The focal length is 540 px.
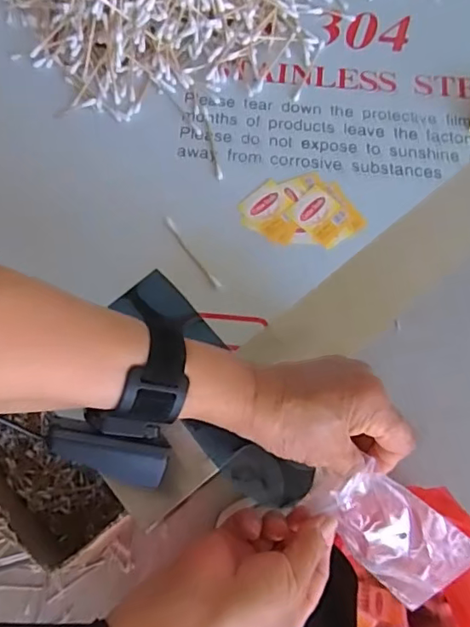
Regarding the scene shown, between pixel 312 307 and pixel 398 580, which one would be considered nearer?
pixel 398 580

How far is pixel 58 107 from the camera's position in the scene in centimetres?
46.3

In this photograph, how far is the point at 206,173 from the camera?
44.9 cm

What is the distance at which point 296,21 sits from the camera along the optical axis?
1.582ft

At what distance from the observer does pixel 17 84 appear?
47.5cm

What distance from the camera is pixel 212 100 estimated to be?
1.540 ft

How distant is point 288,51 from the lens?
0.481 meters

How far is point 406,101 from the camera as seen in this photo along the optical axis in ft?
1.572

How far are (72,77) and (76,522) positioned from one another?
1.871 ft

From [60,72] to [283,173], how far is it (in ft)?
0.722

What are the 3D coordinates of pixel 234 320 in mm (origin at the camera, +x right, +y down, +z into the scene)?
(0, 5, 407)

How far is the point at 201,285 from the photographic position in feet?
1.369

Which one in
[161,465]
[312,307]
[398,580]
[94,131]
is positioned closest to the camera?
[161,465]

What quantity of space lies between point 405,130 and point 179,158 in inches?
7.78

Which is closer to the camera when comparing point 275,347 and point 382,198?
point 275,347

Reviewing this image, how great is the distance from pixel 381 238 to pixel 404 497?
0.196 metres

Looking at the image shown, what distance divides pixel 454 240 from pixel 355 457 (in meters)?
0.191

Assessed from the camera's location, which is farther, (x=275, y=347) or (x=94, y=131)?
(x=94, y=131)

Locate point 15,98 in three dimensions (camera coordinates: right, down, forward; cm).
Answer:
(-19.5, -19.2, 47.1)

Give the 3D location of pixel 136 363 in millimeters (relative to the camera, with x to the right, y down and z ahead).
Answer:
(-51, 26, 279)

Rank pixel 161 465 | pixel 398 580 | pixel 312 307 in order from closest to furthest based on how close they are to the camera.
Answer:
pixel 161 465
pixel 398 580
pixel 312 307

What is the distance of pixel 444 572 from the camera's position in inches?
13.98

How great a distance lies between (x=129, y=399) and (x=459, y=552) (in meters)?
0.235
